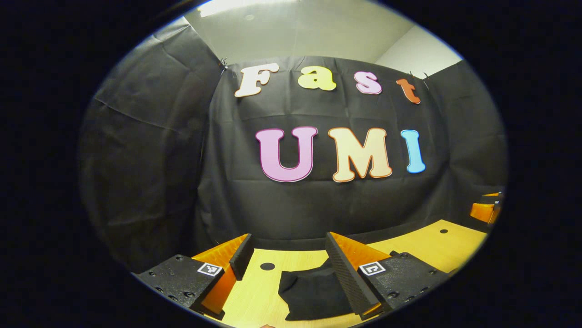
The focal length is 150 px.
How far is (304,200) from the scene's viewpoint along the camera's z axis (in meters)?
0.646

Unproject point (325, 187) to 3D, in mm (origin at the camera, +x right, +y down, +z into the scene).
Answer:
(160, 114, 638)

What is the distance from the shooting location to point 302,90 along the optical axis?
2.304ft

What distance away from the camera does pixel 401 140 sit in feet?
1.963

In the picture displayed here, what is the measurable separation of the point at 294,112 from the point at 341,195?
1.696 ft

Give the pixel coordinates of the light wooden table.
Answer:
(432,246)

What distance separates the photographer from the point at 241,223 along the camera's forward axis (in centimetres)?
67.5

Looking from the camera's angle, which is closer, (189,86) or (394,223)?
(189,86)

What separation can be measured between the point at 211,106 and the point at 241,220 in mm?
790

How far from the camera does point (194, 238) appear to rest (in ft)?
1.735

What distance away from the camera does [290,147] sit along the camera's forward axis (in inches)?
26.66

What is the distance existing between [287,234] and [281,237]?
35 mm

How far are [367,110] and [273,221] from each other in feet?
2.657

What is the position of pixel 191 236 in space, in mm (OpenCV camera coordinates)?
(-500, 404, 514)

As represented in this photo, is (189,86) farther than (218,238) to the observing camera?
No

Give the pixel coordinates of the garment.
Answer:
[311,291]

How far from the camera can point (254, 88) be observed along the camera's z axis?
0.745m

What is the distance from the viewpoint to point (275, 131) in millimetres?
692

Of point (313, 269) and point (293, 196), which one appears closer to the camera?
point (313, 269)
